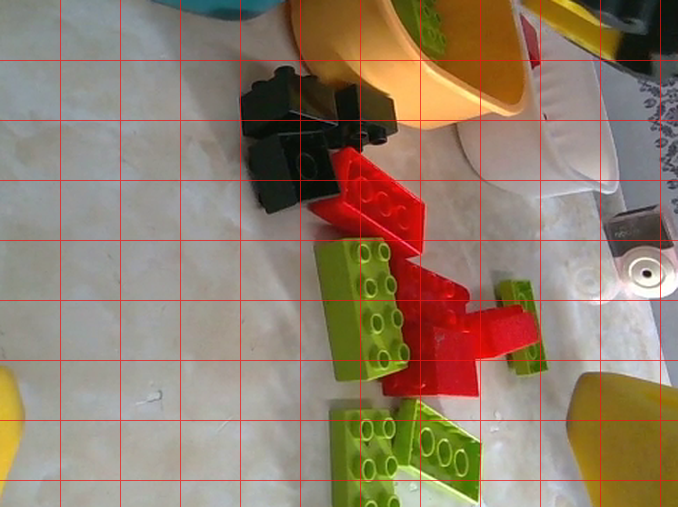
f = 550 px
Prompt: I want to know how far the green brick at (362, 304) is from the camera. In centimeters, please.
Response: I'd estimate 25.0 cm.

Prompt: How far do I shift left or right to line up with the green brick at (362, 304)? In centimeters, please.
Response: Just about 3.1 cm to the right.

